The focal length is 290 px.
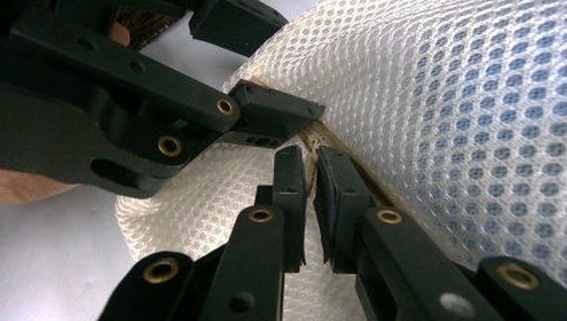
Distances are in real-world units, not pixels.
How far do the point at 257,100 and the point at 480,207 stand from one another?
6.6cm

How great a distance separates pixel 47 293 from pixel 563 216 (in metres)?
0.187

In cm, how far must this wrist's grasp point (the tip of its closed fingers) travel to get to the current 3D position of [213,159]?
3.9

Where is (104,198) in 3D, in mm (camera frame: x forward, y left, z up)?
(137, 84, -18)

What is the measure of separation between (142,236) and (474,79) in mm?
124

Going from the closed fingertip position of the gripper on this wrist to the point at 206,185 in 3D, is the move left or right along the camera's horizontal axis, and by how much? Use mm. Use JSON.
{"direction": "left", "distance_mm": 40}

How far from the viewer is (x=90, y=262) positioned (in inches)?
5.08

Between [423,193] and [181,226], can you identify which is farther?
[181,226]

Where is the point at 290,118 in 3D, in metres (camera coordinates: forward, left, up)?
(0.096, -0.003, 0.014)

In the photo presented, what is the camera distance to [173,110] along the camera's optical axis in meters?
0.073

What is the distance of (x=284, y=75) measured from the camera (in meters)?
0.120

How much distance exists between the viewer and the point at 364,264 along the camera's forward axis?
2.71 inches

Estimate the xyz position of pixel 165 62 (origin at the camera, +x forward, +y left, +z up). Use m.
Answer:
(0.155, 0.063, 0.053)

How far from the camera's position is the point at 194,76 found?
5.91 inches

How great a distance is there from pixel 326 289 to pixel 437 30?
3.72 inches

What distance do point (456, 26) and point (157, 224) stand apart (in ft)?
0.406

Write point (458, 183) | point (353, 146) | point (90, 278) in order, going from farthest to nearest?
point (90, 278) > point (353, 146) > point (458, 183)

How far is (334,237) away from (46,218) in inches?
5.63

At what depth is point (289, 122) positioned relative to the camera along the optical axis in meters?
0.098

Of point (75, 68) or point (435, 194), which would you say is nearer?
point (75, 68)

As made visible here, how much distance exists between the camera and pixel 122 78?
6.2 cm

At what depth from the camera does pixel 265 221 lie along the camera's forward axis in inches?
2.55

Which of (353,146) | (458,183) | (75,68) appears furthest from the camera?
(353,146)

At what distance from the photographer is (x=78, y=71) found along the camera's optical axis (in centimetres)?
6.1

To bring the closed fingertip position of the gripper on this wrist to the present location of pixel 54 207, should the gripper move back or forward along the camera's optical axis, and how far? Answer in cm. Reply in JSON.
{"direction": "forward", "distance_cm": 2.7}

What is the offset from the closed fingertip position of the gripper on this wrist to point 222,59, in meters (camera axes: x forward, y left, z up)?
(0.038, 0.040, 0.061)
